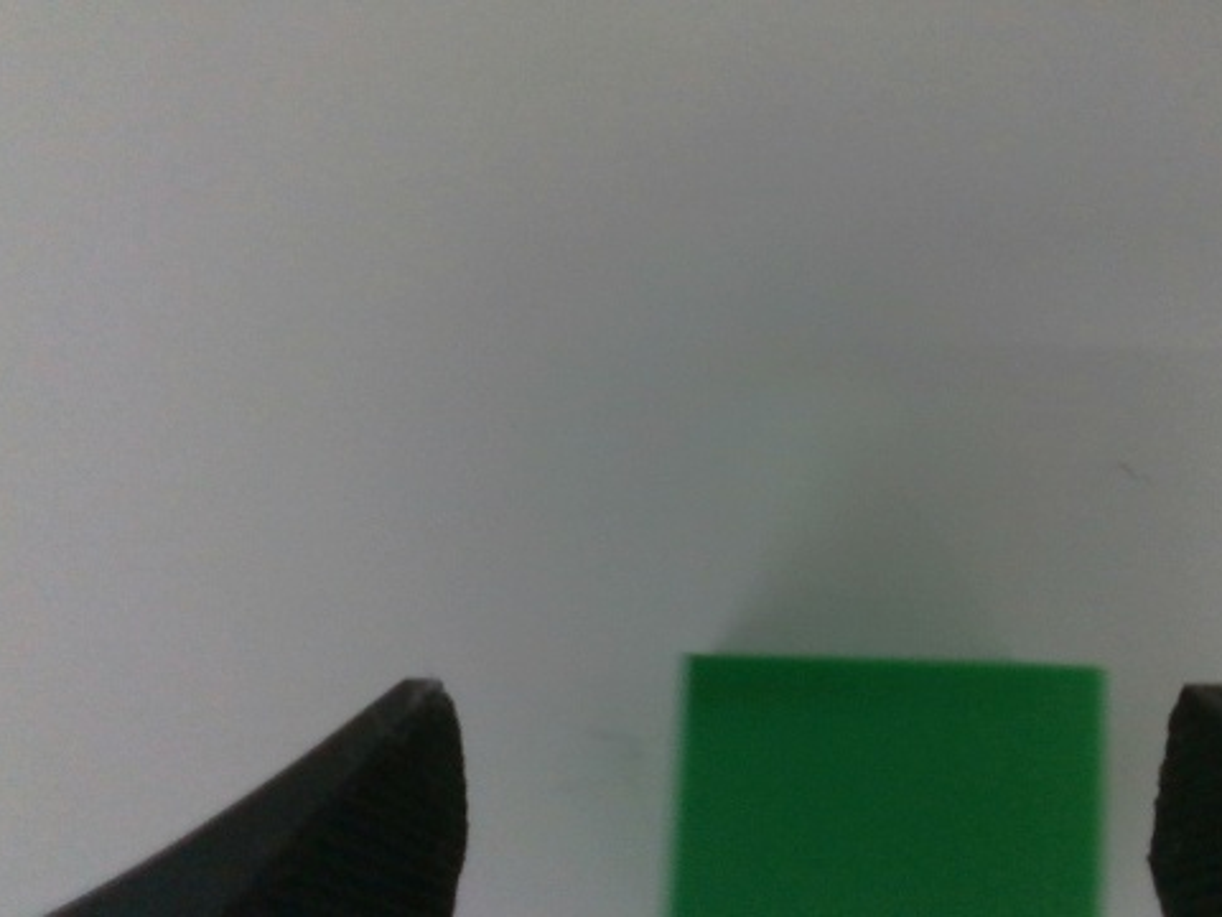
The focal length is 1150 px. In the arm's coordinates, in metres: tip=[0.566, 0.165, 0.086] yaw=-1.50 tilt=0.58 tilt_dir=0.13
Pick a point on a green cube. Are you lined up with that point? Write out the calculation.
Green cube: at (892, 783)
Where the gripper would land: (813, 754)
Offset right in the image ≈ 0.010 m
Offset up in the image ≈ -0.004 m
Image right, in the arm's axes = (cos(yaw), sin(yaw)) = (cos(-1.50), sin(-1.50)) = (0.071, -0.997)
Image up, in the arm's axes = (-sin(yaw), cos(yaw)) = (0.997, 0.071)
Move = offset right × image right + offset up × image up = 0.010 × (0.071, -0.997) + (-0.004) × (0.997, 0.071) = (-0.003, -0.010) m
Goal = tip + move = (0.566, 0.165) + (-0.003, -0.010) = (0.563, 0.155) m
Distance to move = √((-0.003)² + (-0.010)²) = 0.010 m
Lined up (within 0.02 m)? 0.010 < 0.02, so yes
